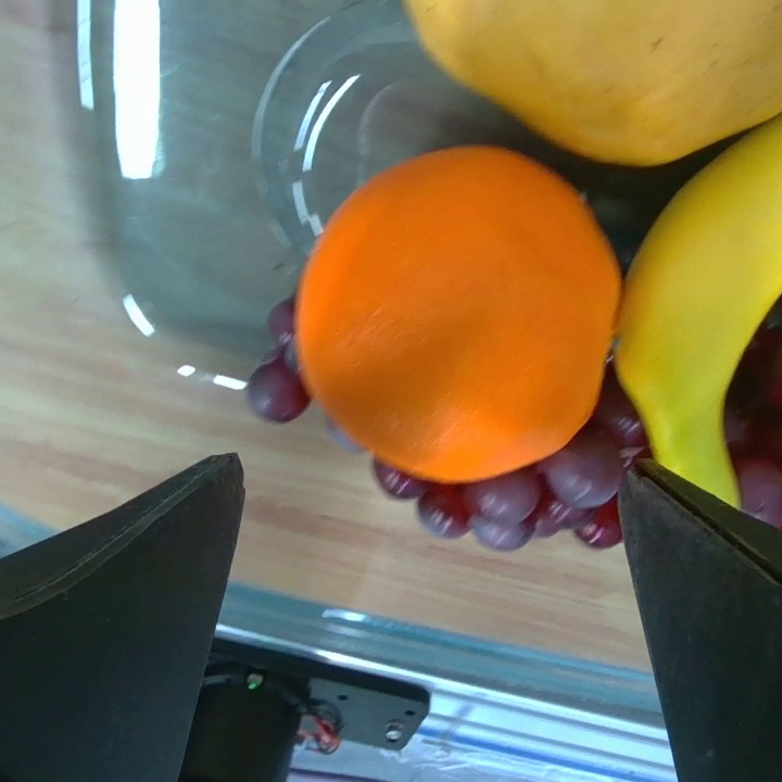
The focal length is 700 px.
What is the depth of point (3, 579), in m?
0.08
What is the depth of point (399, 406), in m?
0.15
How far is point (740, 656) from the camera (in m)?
0.09
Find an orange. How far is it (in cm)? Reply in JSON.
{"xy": [458, 294], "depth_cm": 13.8}
